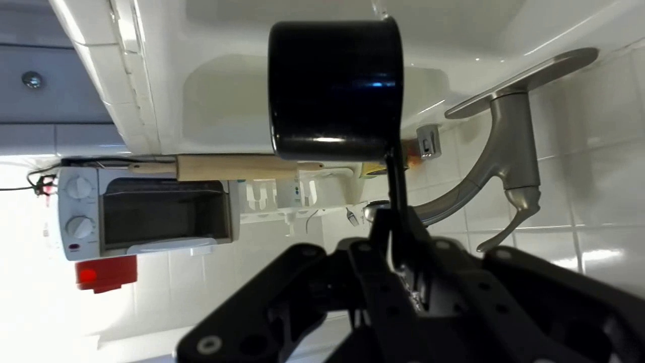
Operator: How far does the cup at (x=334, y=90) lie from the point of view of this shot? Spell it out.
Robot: One hundred forty-two millimetres.
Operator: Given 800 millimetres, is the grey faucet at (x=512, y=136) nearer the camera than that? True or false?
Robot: True.
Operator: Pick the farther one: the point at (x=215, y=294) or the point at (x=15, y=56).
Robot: The point at (x=215, y=294).
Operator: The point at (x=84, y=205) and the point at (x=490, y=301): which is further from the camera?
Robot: The point at (x=84, y=205).
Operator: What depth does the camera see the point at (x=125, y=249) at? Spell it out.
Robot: Seven hundred nineteen millimetres.
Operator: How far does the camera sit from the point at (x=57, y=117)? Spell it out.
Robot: Six hundred seventy-five millimetres.
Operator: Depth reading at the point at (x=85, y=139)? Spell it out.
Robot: Six hundred eighty-two millimetres.
